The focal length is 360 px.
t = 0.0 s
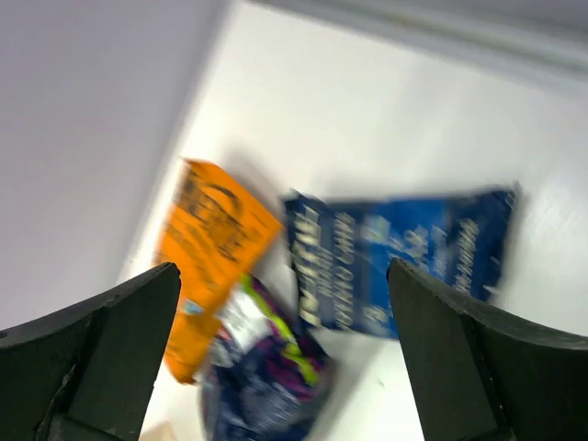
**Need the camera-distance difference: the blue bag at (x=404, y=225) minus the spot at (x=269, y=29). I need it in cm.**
-19.5 centimeters

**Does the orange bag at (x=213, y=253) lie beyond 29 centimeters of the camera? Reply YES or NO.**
YES

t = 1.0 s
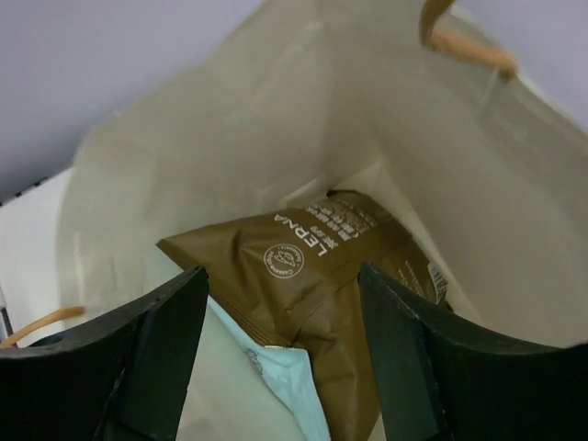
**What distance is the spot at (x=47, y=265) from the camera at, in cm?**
45.1 centimeters

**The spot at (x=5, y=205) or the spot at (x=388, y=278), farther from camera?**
the spot at (x=5, y=205)

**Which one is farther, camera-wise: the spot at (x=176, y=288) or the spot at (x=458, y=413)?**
the spot at (x=176, y=288)

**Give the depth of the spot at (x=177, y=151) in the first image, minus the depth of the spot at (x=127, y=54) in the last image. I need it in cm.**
15.8 centimeters

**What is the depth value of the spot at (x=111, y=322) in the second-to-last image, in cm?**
9.6 centimeters

